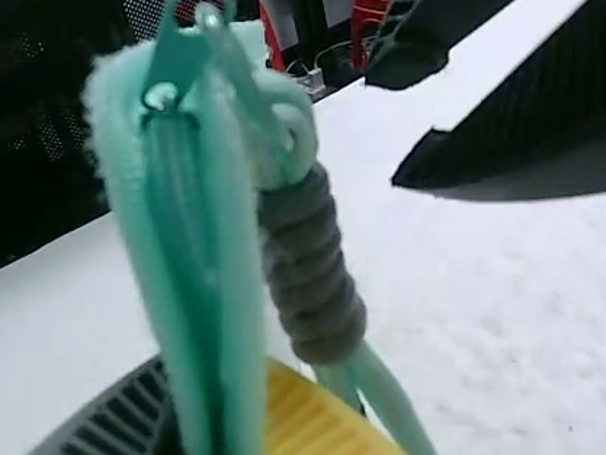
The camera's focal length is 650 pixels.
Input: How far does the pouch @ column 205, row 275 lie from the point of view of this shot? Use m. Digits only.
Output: 0.100
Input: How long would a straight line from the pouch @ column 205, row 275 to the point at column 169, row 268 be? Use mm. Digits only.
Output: 6
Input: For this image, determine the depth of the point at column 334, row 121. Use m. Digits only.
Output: 0.554
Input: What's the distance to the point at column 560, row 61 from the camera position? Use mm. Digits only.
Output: 99
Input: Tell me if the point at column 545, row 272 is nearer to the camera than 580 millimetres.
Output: Yes.
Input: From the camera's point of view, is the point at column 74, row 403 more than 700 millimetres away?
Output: No.
